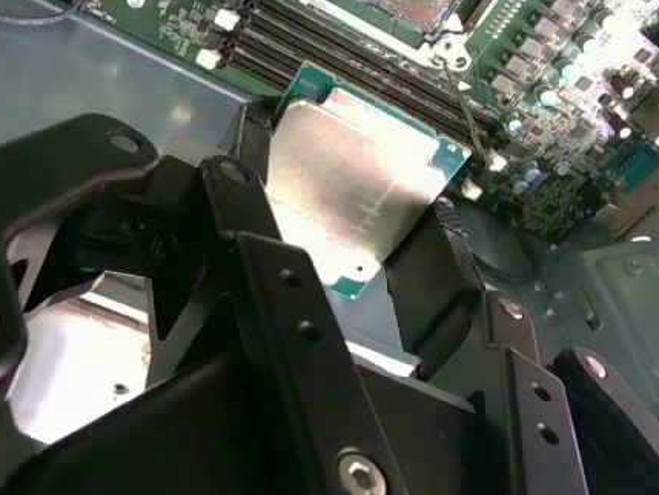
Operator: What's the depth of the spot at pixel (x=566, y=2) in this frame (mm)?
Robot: 264 millimetres
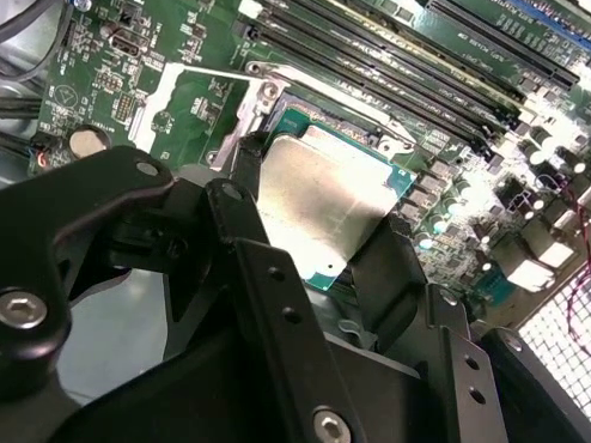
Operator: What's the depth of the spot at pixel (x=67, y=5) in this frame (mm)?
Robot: 221 millimetres
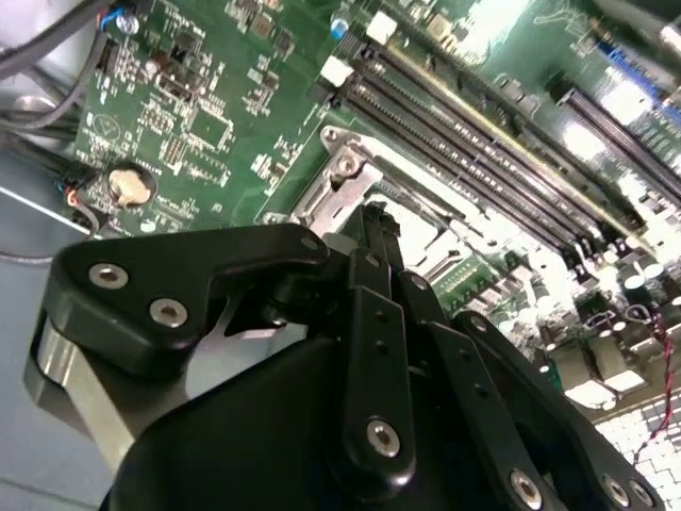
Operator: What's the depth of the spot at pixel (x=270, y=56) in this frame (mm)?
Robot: 161 millimetres
